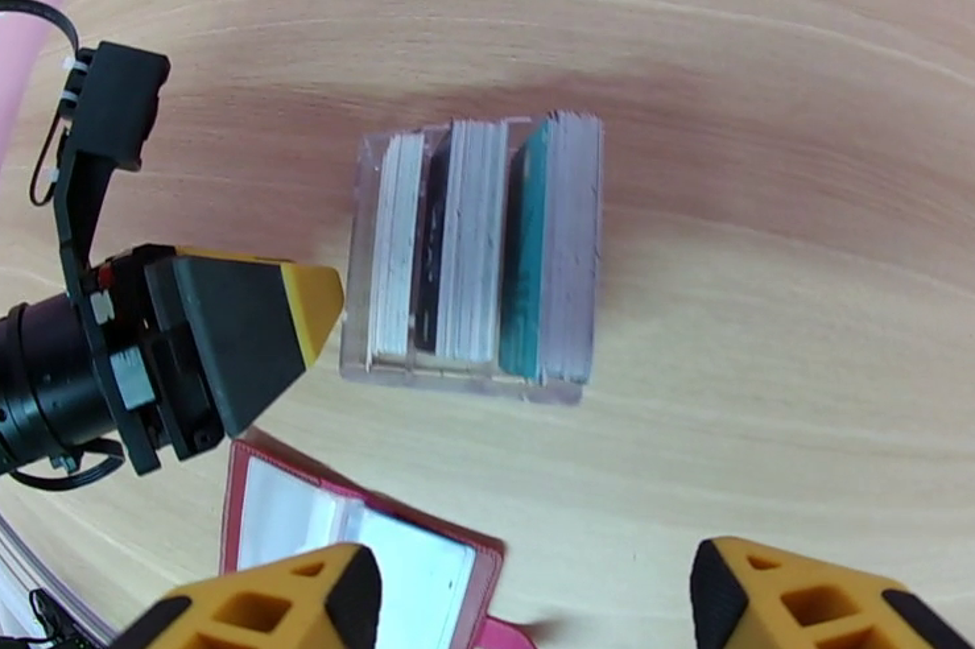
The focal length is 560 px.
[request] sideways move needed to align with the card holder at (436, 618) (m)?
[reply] 0.048 m left, more or less.
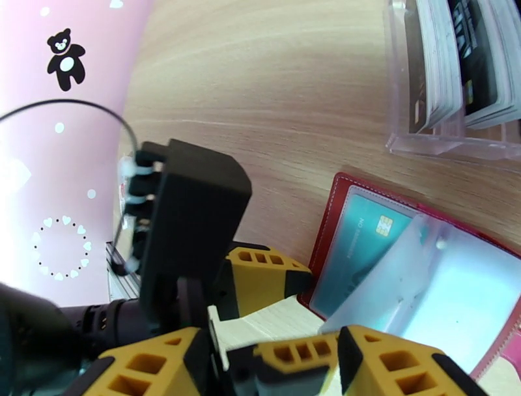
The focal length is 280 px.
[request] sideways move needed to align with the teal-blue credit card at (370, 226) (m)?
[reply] 0.059 m right, more or less.
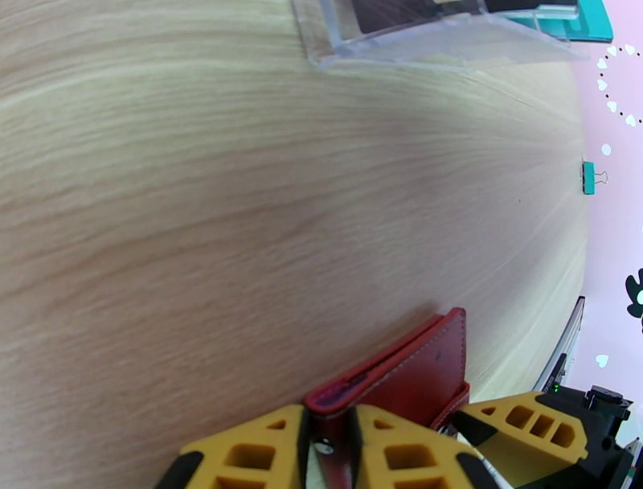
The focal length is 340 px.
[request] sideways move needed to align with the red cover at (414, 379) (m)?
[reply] 0.029 m right, more or less.
